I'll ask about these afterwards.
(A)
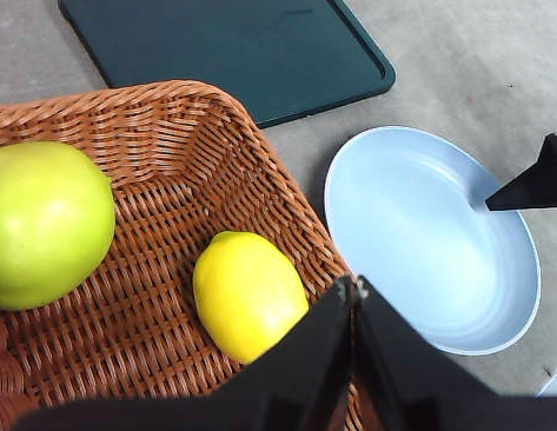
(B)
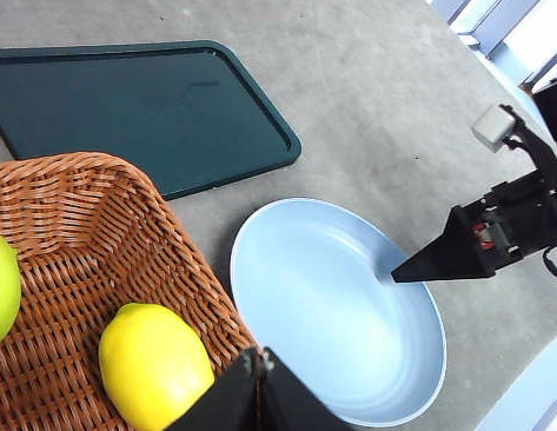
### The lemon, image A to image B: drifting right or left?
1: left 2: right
1

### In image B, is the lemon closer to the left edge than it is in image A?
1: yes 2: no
1

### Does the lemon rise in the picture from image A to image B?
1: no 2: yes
1

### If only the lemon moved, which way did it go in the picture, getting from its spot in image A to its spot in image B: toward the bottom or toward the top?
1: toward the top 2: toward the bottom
2

